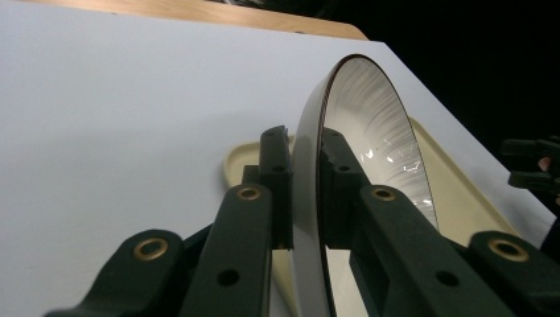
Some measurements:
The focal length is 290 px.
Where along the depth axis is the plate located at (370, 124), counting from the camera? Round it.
It's about 20 cm away.

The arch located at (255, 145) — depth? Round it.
I can't tell, because I don't see any arch.

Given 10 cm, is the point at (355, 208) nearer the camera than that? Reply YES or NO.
YES

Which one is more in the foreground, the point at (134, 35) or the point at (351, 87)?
The point at (351, 87) is nearer.

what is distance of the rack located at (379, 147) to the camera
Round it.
I don't see any rack in this image.

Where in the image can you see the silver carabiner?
I can't find the silver carabiner in this picture.

